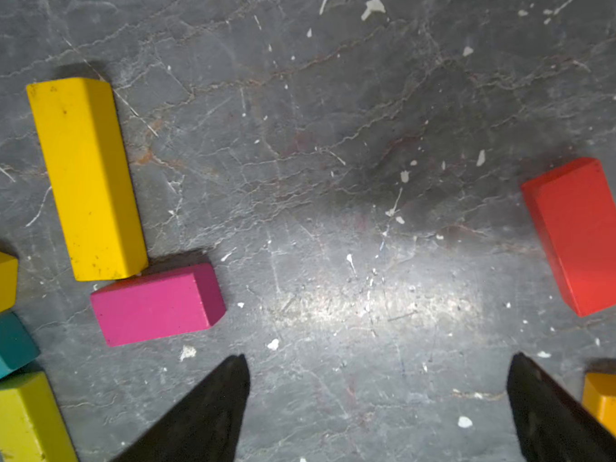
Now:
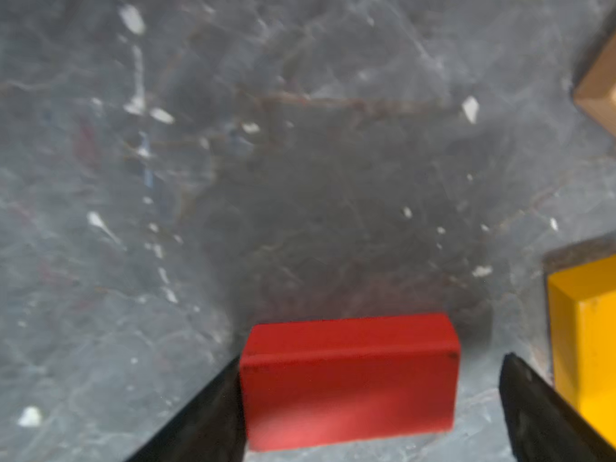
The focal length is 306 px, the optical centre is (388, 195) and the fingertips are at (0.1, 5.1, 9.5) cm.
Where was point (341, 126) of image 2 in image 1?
[486, 249]
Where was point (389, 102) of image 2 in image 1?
[515, 245]
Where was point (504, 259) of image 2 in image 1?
[560, 352]
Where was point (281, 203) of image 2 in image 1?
[441, 278]
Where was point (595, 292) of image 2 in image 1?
[615, 393]
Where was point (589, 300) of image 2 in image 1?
[610, 397]
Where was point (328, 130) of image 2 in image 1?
[478, 250]
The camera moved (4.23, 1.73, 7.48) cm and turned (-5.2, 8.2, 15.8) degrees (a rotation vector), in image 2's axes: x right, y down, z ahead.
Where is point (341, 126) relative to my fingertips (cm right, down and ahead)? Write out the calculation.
In image 1: (486, 249)
Lens distortion: small
Without the rotation = (486, 249) rotated by (5.2, -8.2, -15.8) degrees = (446, 198)
Parallax in x = 446 - 341 = 105 px
Pixels from centre = 446 - 388 = 58 px
Depth = (focal length * move right - pixels from centre * move ahead) / parallax = (306 * 4.23 - 58 * 7.48) / 105 = (1294.38 - 433.84) / 105 = 860.54 / 105 = 8.2 cm
Right of the camera = (x - centre x) * depth / focal length = (341 - 388) * 8.2 / 306 = -1.3 cm
Down from the camera = (y - centre y) * depth / focal length = (126 - 195) * 8.2 / 306 = -1.8 cm
Offset = (right, down, depth) - fingertips = (-1.3, -1.8, 8.2) - (0.1, 5.1, 9.5) = (-1.4, -6.9, -1.3) cm
Would the fingertips close on that exact spot? no
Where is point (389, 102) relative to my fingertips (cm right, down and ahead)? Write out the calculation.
In image 1: (515, 245)
Lens distortion: small, but non-square pixels can throw off triangulation
Depth ~ 8.2 cm
Right of the camera ~ 0.0 cm
Down from the camera ~ -2.3 cm
Offset = (right, down, depth) - fingertips = (0.0, -2.3, 8.2) - (0.1, 5.1, 9.5) = (-0.1, -7.4, -1.3) cm
Would the fingertips close on that exact spot? no
